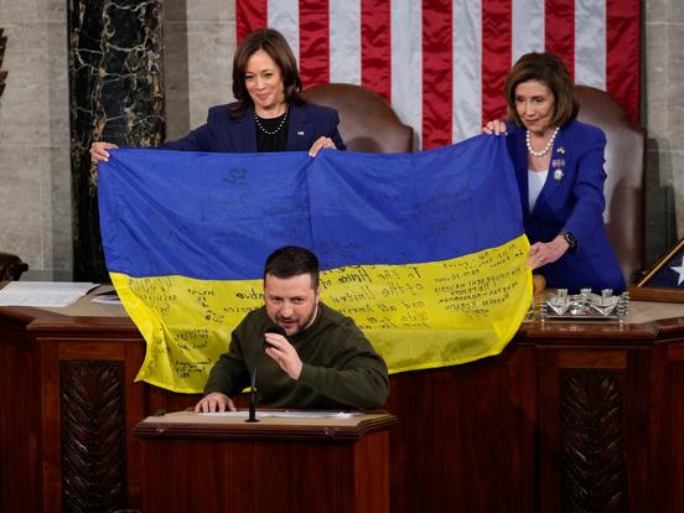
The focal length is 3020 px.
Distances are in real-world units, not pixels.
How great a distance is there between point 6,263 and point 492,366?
4864mm

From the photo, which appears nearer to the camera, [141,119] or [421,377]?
[421,377]

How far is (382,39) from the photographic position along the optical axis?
1848 centimetres

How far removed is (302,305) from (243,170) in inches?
132

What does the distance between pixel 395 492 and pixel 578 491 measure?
81 centimetres

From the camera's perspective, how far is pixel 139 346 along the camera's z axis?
42.1 feet

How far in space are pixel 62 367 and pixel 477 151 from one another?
2111mm

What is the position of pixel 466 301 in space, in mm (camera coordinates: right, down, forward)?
(537, 195, 13025)

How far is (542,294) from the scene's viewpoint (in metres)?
14.2

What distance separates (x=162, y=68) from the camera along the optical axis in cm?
1778

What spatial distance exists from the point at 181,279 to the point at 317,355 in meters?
3.01

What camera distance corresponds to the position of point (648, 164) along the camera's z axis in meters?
18.7

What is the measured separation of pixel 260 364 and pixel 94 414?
7.93ft

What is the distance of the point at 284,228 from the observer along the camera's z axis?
1345cm

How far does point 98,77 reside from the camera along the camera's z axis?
58.0ft

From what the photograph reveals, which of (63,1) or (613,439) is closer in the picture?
(613,439)

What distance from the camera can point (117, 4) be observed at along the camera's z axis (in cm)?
1761

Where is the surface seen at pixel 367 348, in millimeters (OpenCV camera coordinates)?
(87, 316, 10328)

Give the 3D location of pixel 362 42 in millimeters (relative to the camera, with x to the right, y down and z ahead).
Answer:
(125, -1309, 18500)

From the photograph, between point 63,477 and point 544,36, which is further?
point 544,36

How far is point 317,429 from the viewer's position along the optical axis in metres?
9.20
